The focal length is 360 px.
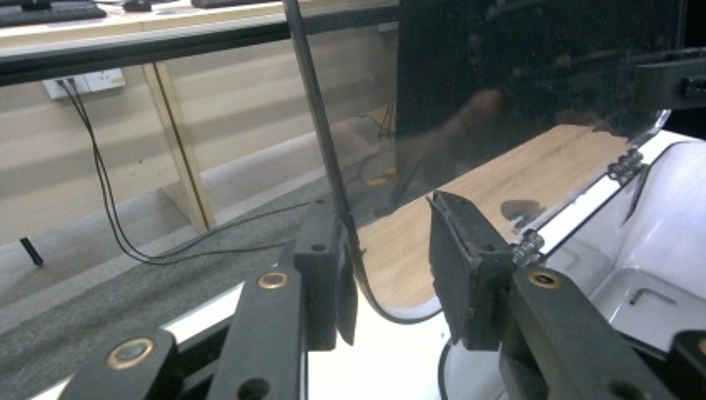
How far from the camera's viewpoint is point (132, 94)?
1.013 meters

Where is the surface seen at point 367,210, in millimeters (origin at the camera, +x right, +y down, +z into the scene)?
(4, 3, 98)

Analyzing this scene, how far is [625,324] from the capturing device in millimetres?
212

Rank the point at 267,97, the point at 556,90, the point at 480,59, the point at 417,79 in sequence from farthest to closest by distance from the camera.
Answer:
the point at 267,97, the point at 556,90, the point at 480,59, the point at 417,79

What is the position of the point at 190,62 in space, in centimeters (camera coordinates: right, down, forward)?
(-49.4, -41.9, 109.6)

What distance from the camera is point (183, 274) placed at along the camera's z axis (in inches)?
47.47

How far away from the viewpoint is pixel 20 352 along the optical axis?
0.984 meters

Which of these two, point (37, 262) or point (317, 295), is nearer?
point (317, 295)

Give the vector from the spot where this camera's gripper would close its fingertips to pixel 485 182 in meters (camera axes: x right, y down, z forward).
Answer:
(0.040, -0.013, 0.025)

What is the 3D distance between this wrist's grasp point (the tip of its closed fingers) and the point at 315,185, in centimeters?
154.9

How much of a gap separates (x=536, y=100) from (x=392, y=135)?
0.095 m

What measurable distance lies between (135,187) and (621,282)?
4.078 ft

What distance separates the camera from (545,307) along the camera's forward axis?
0.061m

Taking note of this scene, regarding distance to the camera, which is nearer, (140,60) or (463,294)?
(463,294)

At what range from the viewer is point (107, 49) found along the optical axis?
65.8 centimetres

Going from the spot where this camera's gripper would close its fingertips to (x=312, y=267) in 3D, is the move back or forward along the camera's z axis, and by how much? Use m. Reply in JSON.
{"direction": "back", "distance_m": 0.039}

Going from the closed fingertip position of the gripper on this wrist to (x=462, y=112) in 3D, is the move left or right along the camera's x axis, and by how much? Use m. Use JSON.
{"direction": "right", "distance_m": 0.027}

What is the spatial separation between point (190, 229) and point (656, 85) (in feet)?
4.769

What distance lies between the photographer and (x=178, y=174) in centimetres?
122.0

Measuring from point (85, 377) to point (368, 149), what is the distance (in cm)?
7.3

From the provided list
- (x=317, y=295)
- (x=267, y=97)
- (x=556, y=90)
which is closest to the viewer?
(x=317, y=295)

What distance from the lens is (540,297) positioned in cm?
6.3

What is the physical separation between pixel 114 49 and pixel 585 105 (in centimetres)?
77.7

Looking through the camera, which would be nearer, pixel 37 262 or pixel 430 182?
pixel 430 182

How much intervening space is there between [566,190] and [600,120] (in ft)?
0.159

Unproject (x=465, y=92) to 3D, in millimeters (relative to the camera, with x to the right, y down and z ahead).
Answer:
(39, -37, 124)

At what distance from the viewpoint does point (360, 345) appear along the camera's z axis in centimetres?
20.4
